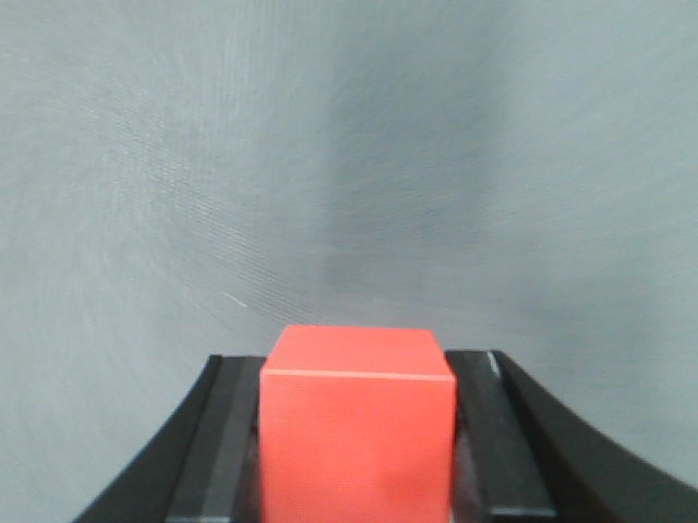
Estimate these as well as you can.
**Give me the range from the camera to the block near (357, 426). (in centimetres) Leave out the unit.**
9.7

**Who's closer to the camera, the surface at (73, 404) or the surface at (412, 445)?**
surface at (412, 445)

**camera to the surface at (191, 402) distance pls
(in centimetres) Leave out the unit.**
9.8

**Depth estimate for the surface at (468, 39), please. (in centimetres) Leave out the unit.**
19.3

**Please tell me the depth of the surface at (72, 392) as seen from the camera. (in centimetres) Leave out the unit.**
19.3

**Where along the depth axis is the surface at (503, 183), counting from the camera? (in centimetres) Leave out the unit.**
19.1

**Please tell me the depth of the surface at (560, 59) as seen from the camera. (in centimetres) Leave out the unit.**
19.2

